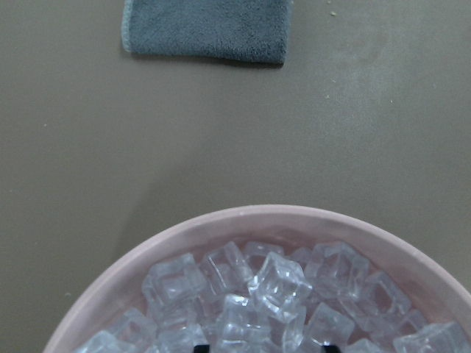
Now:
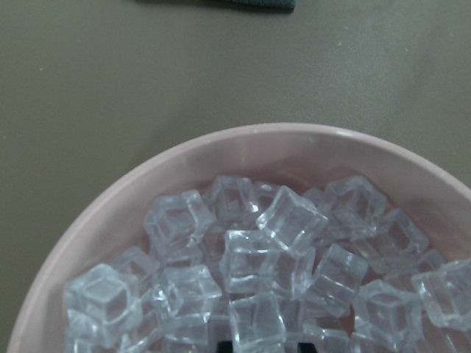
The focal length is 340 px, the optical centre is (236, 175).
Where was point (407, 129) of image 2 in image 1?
[393, 178]
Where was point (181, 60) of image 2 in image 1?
[177, 115]
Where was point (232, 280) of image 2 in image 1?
[223, 341]
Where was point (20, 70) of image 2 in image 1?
[25, 126]
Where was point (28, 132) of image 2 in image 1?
[33, 185]
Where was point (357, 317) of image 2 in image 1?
out of view
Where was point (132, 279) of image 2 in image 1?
[130, 347]
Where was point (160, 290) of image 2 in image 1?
[157, 350]
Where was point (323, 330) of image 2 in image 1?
out of view
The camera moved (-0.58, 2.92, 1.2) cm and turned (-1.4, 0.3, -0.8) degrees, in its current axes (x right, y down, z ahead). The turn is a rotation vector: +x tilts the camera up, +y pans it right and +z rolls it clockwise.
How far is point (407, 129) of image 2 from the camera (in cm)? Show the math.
Match in image 1: (393, 178)
Lens distortion: small
With the camera's turn undone = (393, 178) rotated by (1.4, -0.3, 0.8) degrees = (391, 172)
Disparity in y = 172 - 129 = 43 px
Pixels from centre = 172 - 175 = -3 px
Depth = (focal length * move down - pixels from centre * move ahead) / disparity = (340 * 2.92 - (-3) * 1.2) / 43 = (992.8 - (-3.6)) / 43 = 996.4 / 43 = 23.2 cm
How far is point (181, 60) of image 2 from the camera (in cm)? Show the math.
Match in image 1: (177, 115)
Lens distortion: small
With the camera's turn undone = (177, 115) rotated by (1.4, -0.3, 0.8) degrees = (176, 105)
Disparity in y = 105 - 60 = 45 px
Pixels from centre = 105 - 175 = -70 px
Depth = (focal length * move down - pixels from centre * move ahead) / disparity = (340 * 2.92 - (-70) * 1.2) / 45 = (992.8 - (-84)) / 45 = 1076.8 / 45 = 23.9 cm
